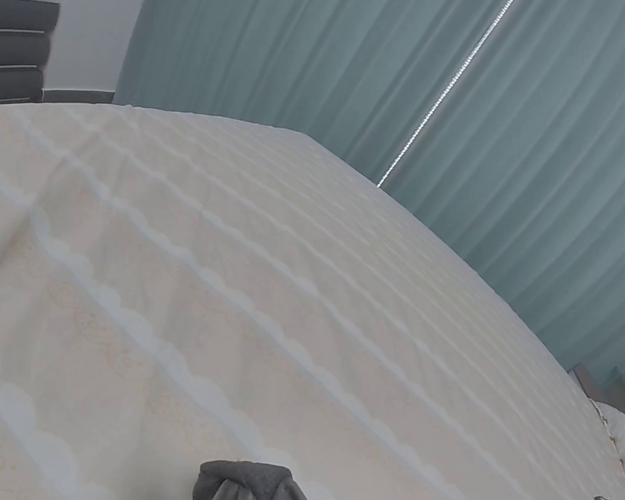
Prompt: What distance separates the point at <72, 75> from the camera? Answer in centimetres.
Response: 139 centimetres

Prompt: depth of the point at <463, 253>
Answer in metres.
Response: 1.33 metres

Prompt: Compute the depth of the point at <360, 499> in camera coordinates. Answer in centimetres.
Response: 14 centimetres

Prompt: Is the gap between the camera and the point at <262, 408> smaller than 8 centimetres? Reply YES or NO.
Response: NO

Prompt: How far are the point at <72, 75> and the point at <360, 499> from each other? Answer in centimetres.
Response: 224 centimetres

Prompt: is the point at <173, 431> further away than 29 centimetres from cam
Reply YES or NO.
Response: NO

